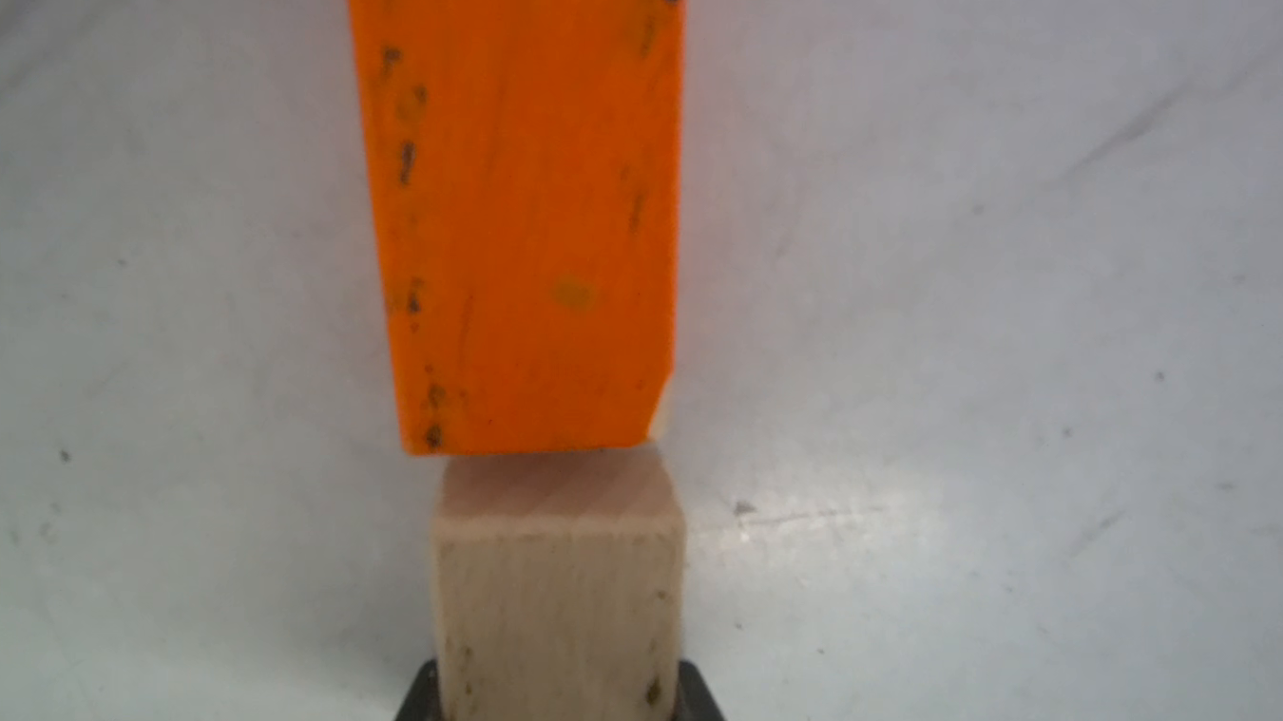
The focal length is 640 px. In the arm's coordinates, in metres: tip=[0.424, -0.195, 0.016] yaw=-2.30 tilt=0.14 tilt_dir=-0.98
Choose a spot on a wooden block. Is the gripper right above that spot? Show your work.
Wooden block: pixel (590, 708)
Spot straight below the gripper: (549, 690)
Gap right in the picture ≈ 0.004 m
Gap up in the picture ≈ 0.017 m (as if seen from straight overhead; perspective puts the point's pixel below the landing spot)
Picture right, in the arm's axes = (cos(yaw), sin(yaw)) = (cos(-2.30), sin(-2.30)) = (-0.666, -0.746)
Picture up, in the arm's axes = (-sin(yaw), cos(yaw)) = (0.746, -0.666)
Move = gap right × picture right + gap up × picture up = 0.004 × (-0.666, -0.746) + 0.017 × (0.746, -0.666) = (0.010, -0.014) m
New position = tip + move = (0.424, -0.195) + (0.010, -0.014) = (0.434, -0.209) m
Distance to move = √(0.010² + (-0.014)²) = 0.017 m
Lined up (within 0.02 m)? 0.017 < 0.02, so yes
